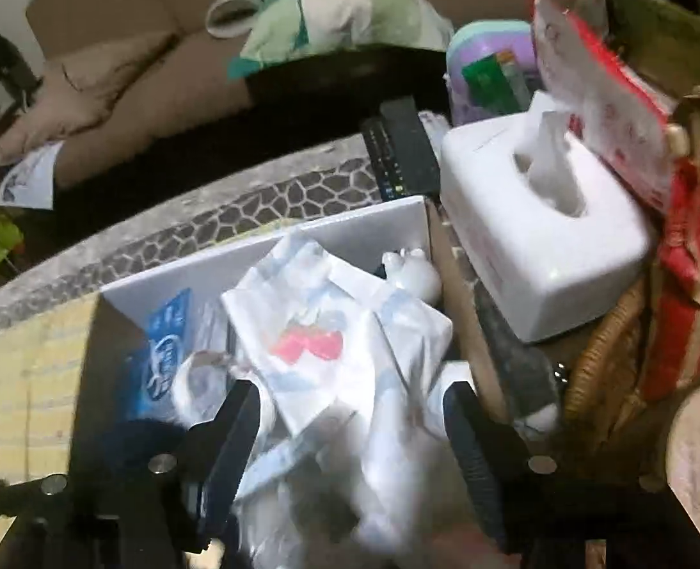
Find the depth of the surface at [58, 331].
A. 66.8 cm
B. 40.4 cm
B
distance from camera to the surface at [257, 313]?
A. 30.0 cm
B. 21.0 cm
B
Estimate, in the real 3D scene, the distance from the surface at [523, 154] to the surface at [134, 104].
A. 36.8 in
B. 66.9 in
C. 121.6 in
A
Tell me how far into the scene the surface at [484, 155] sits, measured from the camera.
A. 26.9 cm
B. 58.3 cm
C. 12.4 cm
A
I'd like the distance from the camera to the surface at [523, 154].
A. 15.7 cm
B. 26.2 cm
B
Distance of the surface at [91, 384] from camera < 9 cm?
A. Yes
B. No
B
